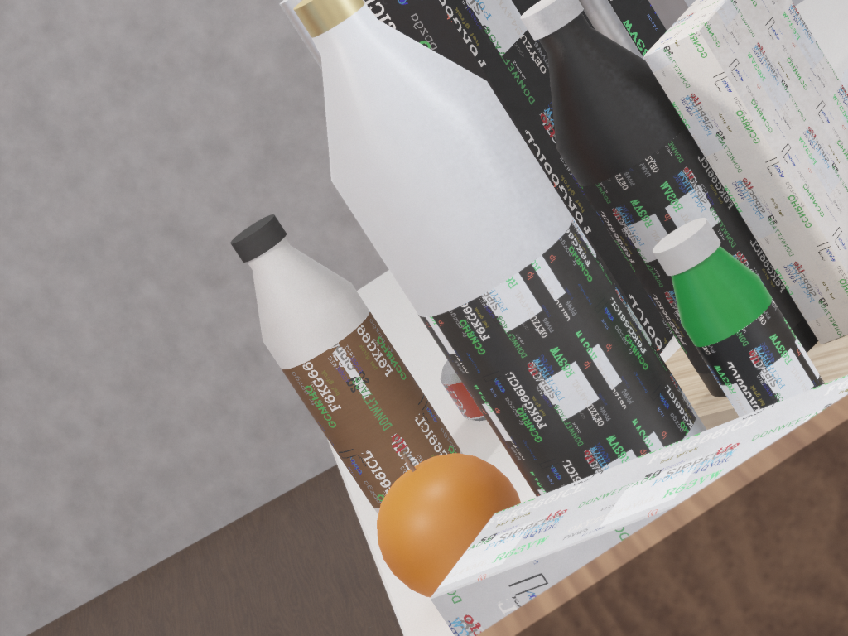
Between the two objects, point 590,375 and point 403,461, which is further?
point 403,461

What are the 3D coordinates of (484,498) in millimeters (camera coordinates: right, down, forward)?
(30, 92, 1521)

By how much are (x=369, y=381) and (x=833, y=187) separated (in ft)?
1.041

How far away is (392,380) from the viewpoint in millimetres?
1720

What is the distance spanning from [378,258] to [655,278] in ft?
11.706

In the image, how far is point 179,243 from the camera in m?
5.146

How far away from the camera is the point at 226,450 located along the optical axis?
5260mm

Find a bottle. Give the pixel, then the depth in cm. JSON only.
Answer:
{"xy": [734, 321], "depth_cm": 142.1}

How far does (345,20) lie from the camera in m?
1.406

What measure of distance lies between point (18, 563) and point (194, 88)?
3.135 ft

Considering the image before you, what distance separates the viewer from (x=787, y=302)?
1545mm

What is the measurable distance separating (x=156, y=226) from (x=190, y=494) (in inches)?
19.51

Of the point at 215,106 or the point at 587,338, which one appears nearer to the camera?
the point at 587,338

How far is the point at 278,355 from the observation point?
1720mm

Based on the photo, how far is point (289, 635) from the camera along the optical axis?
176.79 inches

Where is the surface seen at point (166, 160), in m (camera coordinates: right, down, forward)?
(-0.438, -0.268, 5.100)

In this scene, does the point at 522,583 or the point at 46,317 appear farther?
the point at 46,317

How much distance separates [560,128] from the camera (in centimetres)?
153.5
